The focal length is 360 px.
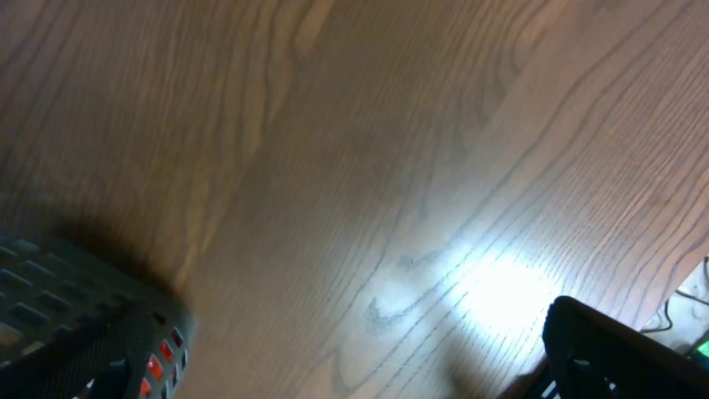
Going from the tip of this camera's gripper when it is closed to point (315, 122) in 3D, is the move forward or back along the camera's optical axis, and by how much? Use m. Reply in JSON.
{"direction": "forward", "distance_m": 0.251}

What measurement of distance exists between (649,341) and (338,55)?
0.318 meters

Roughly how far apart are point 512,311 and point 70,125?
49.3cm

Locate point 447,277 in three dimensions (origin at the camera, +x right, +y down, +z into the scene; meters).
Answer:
(0.100, 0.084, 0.377)

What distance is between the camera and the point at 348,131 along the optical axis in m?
0.347

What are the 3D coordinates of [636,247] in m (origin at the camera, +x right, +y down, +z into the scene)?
(0.292, 0.051, 0.365)

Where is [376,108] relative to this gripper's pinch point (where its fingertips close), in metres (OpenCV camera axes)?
(0.024, -0.120, 0.246)

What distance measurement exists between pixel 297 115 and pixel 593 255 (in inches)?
13.08

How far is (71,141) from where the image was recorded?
0.357 m

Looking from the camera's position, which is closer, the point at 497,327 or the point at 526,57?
the point at 526,57

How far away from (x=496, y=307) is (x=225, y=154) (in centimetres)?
32.4

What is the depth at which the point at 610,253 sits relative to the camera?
1.203 ft

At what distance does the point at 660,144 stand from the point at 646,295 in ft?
0.521

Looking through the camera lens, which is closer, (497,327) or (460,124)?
(460,124)

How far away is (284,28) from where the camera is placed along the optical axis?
32.8 cm

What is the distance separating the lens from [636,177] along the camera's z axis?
1.143ft

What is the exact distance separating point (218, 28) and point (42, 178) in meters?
0.242

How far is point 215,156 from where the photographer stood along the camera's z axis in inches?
14.03

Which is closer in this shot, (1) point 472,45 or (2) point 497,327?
(1) point 472,45

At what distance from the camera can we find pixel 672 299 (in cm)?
37.8

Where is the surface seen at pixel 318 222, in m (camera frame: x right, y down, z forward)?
(-0.033, 0.025, 0.368)

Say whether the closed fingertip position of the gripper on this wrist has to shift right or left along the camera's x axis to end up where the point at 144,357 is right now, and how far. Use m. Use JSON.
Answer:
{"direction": "left", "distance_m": 0.052}

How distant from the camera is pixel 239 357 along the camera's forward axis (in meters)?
0.406

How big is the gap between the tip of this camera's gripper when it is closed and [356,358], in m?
0.340

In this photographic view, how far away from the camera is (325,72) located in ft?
1.100
